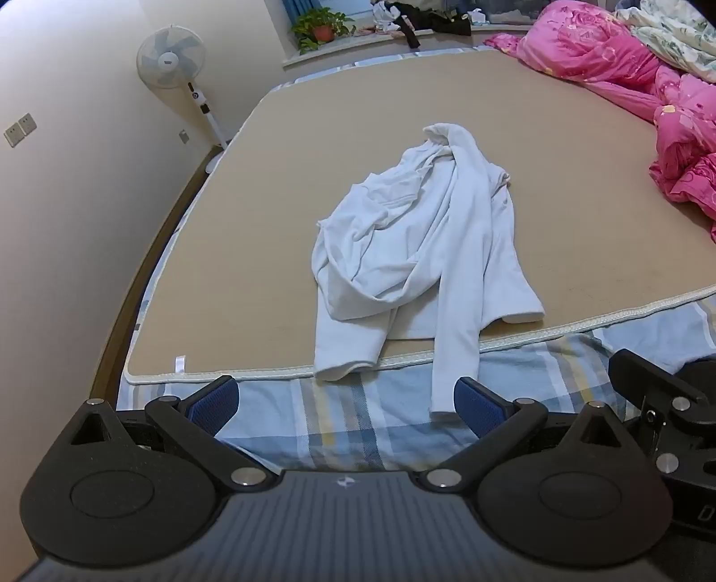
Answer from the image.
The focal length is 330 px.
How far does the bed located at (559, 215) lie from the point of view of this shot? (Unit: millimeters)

About 449 millimetres

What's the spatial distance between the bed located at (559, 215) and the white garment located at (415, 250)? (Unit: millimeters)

About 256 millimetres

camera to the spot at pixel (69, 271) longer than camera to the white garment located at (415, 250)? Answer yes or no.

Yes

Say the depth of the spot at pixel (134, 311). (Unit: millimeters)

About 1492 millimetres

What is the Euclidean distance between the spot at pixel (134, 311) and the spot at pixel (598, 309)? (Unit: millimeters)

About 1847 millimetres

